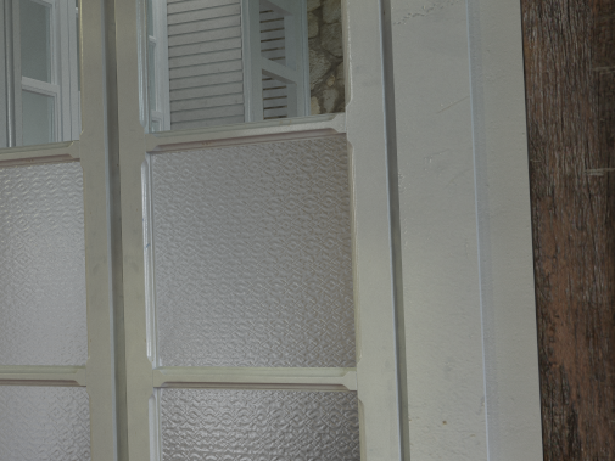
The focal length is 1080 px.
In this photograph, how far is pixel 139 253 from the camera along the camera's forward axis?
1.88m

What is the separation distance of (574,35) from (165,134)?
2.27ft

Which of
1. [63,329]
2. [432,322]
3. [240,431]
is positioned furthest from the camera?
[63,329]

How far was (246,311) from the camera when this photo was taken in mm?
1814

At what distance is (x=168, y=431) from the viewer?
1.86 meters

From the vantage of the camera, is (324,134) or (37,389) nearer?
(324,134)

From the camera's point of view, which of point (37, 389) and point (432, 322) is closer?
point (432, 322)

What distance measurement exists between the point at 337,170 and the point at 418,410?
0.40 metres

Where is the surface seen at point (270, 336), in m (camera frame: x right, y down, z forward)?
(-0.06, 0.18, 1.80)

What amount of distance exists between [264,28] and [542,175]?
520 millimetres

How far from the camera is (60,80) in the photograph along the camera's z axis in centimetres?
196

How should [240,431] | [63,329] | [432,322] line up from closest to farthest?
[432,322] → [240,431] → [63,329]

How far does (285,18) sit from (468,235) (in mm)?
474

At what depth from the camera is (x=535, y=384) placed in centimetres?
164

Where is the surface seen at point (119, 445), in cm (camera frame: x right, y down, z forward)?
(-33, 39, 190)

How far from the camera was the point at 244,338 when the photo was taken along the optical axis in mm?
1815

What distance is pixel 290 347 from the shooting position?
179cm

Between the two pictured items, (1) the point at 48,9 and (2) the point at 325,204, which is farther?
(1) the point at 48,9

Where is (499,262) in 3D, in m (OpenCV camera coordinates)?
(0.29, 0.05, 1.67)

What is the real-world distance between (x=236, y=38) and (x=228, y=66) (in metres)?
0.05

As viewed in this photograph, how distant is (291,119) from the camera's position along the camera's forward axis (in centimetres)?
179

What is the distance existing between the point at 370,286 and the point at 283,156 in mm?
265

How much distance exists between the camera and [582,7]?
1636mm
